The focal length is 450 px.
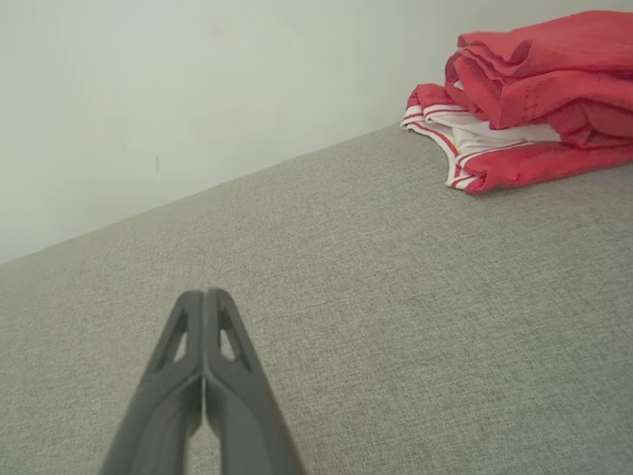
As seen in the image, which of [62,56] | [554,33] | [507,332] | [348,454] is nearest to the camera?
[348,454]

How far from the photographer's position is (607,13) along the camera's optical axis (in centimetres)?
39.9

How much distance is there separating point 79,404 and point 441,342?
0.653 ft

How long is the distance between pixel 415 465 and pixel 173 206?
347 millimetres

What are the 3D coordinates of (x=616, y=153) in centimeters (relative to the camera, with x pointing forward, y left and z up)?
(31.5, -17.8, 4.9)

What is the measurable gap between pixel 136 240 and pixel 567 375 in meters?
0.331

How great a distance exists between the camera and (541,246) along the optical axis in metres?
0.269

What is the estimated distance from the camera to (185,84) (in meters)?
0.572

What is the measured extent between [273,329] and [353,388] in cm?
6.1

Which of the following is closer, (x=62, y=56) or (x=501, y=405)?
(x=501, y=405)

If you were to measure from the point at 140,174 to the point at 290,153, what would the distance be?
0.213m

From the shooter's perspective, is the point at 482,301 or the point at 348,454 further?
the point at 482,301

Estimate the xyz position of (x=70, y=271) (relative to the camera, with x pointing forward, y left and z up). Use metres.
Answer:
(0.370, 0.221, -0.028)

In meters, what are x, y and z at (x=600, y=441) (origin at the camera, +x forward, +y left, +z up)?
(0.178, -0.104, -0.076)

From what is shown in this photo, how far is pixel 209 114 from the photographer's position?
59.4 cm

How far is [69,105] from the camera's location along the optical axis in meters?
0.552

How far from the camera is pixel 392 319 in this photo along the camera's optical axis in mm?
243

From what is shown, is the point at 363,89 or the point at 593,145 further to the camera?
the point at 363,89

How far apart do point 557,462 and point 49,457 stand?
23.3 cm

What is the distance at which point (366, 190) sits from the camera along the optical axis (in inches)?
14.19

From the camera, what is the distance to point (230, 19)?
1.813ft

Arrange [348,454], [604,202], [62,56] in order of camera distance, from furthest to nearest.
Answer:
1. [62,56]
2. [604,202]
3. [348,454]

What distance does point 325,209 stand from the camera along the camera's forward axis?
13.74 inches
